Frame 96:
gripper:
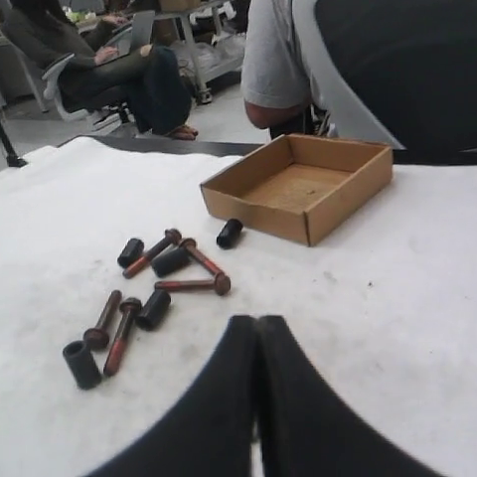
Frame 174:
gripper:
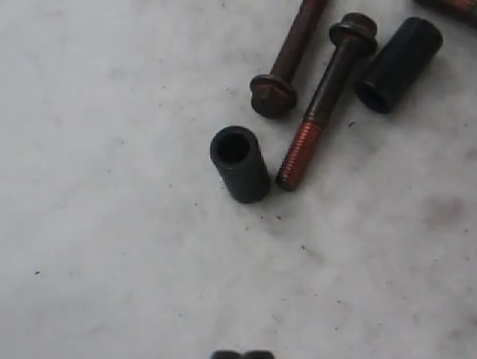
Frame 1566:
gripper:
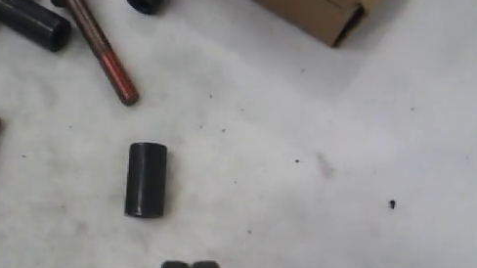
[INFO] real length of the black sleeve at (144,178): 3.2 cm
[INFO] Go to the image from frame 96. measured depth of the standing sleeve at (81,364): 34.9 cm
